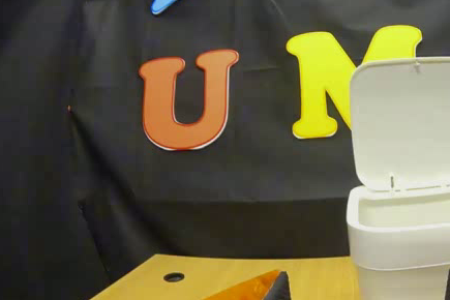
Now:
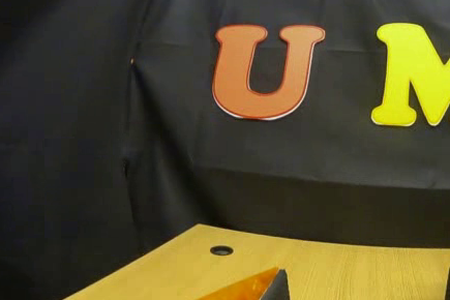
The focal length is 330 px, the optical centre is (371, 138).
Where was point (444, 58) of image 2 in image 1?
[356, 62]
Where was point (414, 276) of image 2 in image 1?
[353, 287]
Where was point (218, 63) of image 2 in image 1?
[145, 99]
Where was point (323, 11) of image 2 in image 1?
[234, 33]
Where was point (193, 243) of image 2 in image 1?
[149, 273]
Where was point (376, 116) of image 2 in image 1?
[297, 130]
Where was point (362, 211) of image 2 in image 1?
[300, 226]
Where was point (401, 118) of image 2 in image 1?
[323, 129]
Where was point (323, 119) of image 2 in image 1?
[247, 140]
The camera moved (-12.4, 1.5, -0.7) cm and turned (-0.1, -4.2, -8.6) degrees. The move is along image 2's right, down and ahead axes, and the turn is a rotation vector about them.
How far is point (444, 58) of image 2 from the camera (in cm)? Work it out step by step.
Same point in image 1: (356, 62)
Lens distortion: too large to triangulate
Estimated depth ≈ 78.9 cm
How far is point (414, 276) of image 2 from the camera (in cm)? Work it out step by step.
Same point in image 1: (353, 287)
Lens distortion: too large to triangulate
Estimated depth ≈ 59.2 cm
